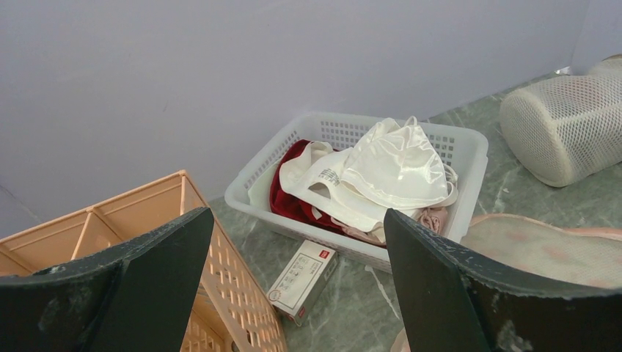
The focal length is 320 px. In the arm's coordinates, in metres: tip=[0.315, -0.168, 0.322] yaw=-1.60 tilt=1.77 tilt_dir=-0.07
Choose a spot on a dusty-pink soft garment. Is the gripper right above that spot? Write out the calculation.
Dusty-pink soft garment: at (573, 256)
Spot straight below the gripper: below the image
Offset right in the image ~ 0.292 m
Offset up in the image ~ 0.153 m
Image right, in the arm's axes = (cos(yaw), sin(yaw)) = (cos(-1.60), sin(-1.60)) = (-0.029, -1.000)
Image up, in the arm's axes = (-sin(yaw), cos(yaw)) = (1.000, -0.029)
Move = offset right * image right + offset up * image up = 0.292 * (-0.029, -1.000) + 0.153 * (1.000, -0.029) = (0.145, -0.296) m
Goal = tip + move = (0.315, -0.168) + (0.145, -0.296) = (0.460, -0.464) m
Length of the move = sqrt(0.145**2 + (-0.296)**2) = 0.330 m
Lined up (within 0.02 m)? 0.330 >= 0.02, so no
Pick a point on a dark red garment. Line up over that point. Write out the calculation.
Dark red garment: at (288, 205)
Spot straight below the gripper: below the image
Offset right in the image ~ -0.090 m
Offset up in the image ~ 0.276 m
Image right, in the arm's axes = (cos(yaw), sin(yaw)) = (cos(-1.60), sin(-1.60)) = (-0.029, -1.000)
Image up, in the arm's axes = (-sin(yaw), cos(yaw)) = (1.000, -0.029)
Move = offset right * image right + offset up * image up = -0.090 * (-0.029, -1.000) + 0.276 * (1.000, -0.029) = (0.279, 0.082) m
Goal = tip + move = (0.315, -0.168) + (0.279, 0.082) = (0.594, -0.086) m
Length of the move = sqrt(0.279**2 + 0.082**2) = 0.291 m
Already lined up (within 0.02 m)? 0.291 >= 0.02, so no
